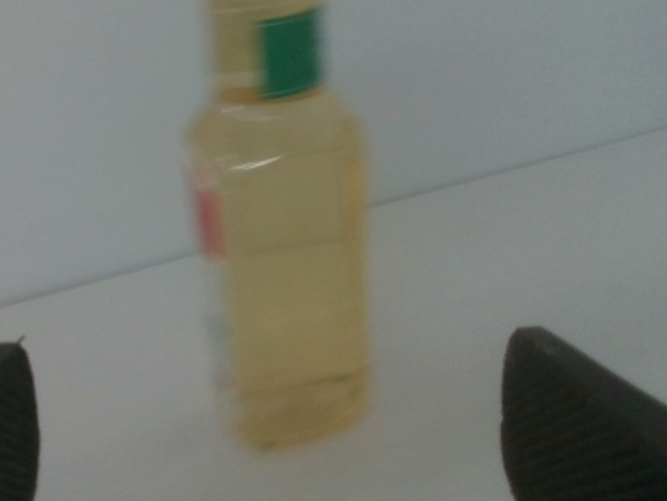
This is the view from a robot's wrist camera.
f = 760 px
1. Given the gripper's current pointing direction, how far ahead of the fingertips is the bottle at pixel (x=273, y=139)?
0.140 metres.
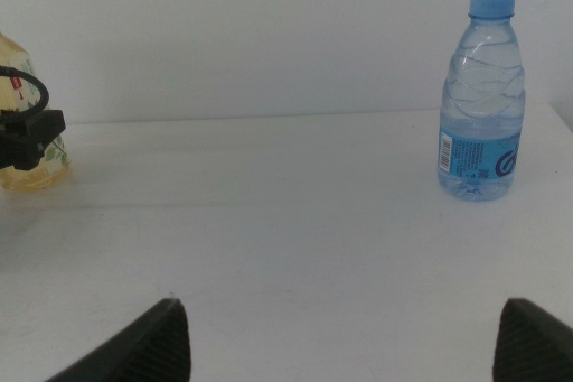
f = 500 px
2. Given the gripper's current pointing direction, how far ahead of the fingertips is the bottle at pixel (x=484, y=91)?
0.299 metres.
